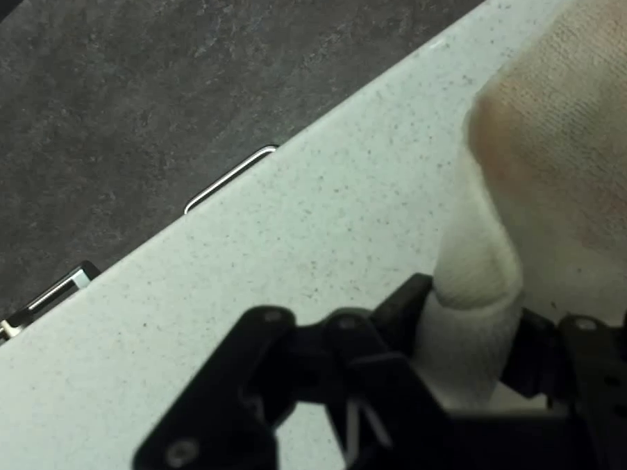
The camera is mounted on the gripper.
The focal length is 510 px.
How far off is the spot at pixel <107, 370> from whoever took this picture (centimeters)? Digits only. 35.5
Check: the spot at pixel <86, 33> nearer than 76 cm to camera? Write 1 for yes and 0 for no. 0
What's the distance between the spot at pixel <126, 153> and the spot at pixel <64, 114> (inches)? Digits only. 8.4
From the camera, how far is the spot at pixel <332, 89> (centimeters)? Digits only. 116.6
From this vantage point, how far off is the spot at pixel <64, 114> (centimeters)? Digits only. 145.7
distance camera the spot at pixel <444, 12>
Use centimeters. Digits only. 103.2
